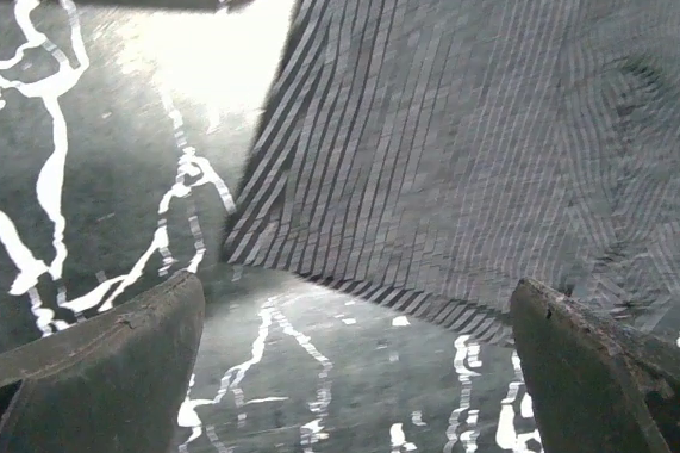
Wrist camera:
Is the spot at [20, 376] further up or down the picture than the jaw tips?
Down.
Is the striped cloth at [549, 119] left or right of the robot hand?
Right.
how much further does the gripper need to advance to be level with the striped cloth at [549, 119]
11.9 centimetres.
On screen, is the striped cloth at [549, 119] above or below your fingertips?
Above.
